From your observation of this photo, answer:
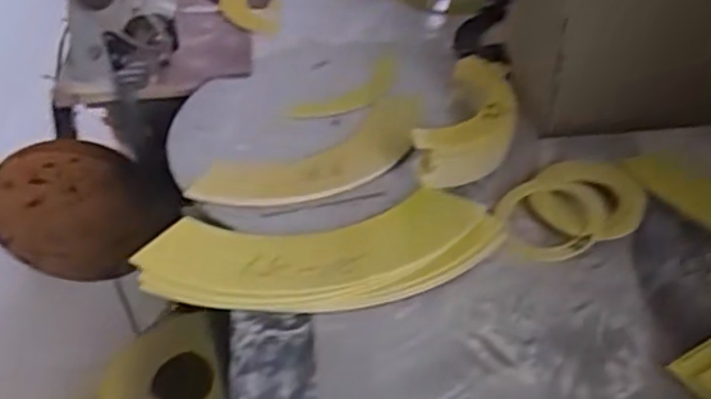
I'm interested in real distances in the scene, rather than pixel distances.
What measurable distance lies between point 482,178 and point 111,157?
28.69 inches

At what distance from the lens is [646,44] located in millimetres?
823

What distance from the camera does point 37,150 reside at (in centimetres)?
124.0

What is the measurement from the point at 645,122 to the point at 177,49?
627 millimetres

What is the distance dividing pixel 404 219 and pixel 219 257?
188 millimetres

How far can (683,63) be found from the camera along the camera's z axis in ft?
2.741

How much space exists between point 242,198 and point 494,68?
433 millimetres

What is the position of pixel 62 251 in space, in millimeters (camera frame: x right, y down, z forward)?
(-535, 94, 1328)

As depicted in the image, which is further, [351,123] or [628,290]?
[351,123]

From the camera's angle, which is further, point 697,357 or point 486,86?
point 486,86

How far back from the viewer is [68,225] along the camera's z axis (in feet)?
4.291

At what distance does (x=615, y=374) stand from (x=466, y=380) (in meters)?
0.128

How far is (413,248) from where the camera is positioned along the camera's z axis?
704 millimetres

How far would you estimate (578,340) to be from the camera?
646 millimetres

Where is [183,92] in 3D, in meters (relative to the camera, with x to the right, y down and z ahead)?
(-0.237, -0.147, 1.005)

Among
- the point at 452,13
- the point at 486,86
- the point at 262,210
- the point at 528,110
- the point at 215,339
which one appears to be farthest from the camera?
the point at 452,13

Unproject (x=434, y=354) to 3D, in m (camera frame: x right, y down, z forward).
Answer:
(0.068, 0.135, 0.634)

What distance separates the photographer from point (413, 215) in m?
0.740

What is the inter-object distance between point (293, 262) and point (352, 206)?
0.429 ft

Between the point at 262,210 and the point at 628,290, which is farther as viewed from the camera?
the point at 262,210

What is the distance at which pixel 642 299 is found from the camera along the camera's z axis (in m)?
0.680

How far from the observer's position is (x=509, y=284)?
2.294ft

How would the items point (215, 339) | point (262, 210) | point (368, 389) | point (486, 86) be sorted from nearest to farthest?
point (368, 389)
point (262, 210)
point (486, 86)
point (215, 339)
